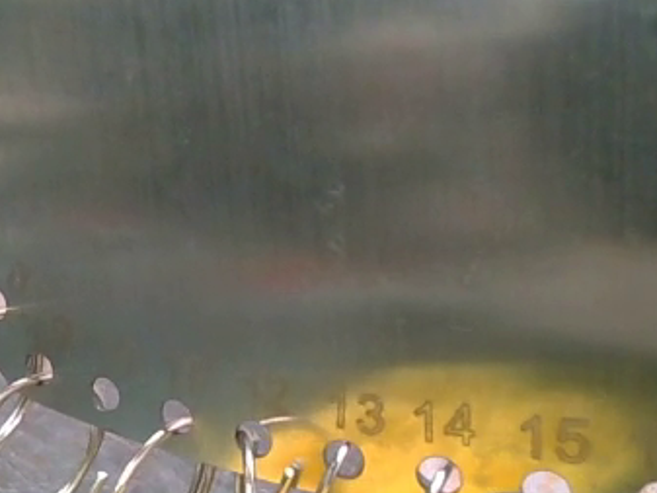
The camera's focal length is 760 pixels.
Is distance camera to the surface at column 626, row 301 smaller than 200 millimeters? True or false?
true
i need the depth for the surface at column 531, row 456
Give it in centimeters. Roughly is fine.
9 centimeters
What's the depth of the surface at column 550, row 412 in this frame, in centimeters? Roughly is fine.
9 centimeters
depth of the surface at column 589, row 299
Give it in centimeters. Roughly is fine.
9 centimeters
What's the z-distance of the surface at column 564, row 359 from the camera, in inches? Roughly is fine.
4 inches
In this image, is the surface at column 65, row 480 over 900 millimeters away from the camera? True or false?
false
